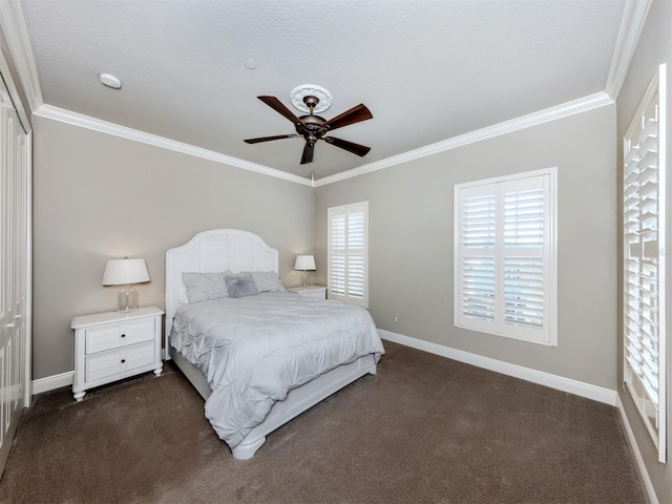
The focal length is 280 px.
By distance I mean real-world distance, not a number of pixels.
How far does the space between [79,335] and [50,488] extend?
1358 mm

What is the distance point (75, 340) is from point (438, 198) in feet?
14.2

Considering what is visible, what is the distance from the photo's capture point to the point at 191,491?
1.62 m

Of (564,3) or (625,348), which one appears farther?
(625,348)

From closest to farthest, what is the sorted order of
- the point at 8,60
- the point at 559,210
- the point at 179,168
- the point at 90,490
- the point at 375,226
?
the point at 90,490, the point at 8,60, the point at 559,210, the point at 179,168, the point at 375,226

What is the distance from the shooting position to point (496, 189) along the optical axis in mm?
3178

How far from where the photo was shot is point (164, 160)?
11.8ft

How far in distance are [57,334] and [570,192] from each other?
211 inches

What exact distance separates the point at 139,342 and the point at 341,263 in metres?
3.11

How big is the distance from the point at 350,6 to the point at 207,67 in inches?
48.1

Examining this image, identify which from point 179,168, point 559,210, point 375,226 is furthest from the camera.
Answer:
point 375,226

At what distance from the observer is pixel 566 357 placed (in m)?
2.75

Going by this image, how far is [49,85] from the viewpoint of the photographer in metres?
2.44

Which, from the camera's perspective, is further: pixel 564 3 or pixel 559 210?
pixel 559 210

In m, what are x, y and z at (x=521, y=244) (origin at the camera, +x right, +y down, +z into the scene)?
(1.99, -0.08, 2.98)

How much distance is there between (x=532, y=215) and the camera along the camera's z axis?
9.60ft

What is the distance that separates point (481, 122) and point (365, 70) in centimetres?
162

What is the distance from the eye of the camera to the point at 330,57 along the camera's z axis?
2066mm

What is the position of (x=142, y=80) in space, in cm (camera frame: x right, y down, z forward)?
(-164, -146, 236)

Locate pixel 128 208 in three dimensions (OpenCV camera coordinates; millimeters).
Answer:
(-2480, -521, 3326)

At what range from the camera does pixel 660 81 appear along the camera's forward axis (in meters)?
1.33

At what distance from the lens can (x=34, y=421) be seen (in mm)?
2248
